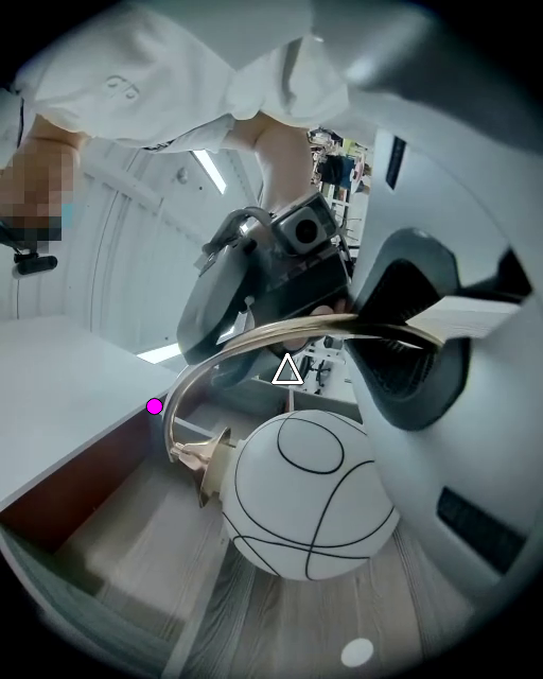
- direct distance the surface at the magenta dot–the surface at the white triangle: 246.5 centimeters
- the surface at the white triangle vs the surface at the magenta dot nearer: the surface at the magenta dot
